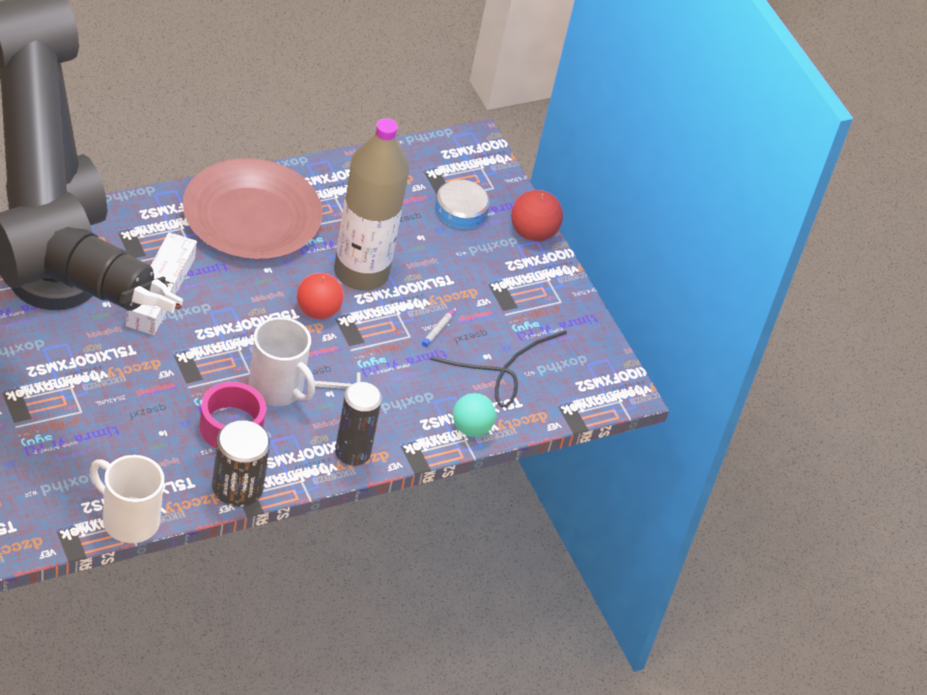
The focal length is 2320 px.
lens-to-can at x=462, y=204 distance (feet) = 12
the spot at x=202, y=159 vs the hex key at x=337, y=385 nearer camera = hex key at x=337, y=385
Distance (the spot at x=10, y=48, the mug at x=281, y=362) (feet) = 2
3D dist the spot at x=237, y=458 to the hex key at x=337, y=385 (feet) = 1
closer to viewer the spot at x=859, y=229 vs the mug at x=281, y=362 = mug at x=281, y=362
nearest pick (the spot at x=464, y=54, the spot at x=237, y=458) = spot at x=237, y=458
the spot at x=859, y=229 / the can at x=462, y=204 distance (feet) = 5
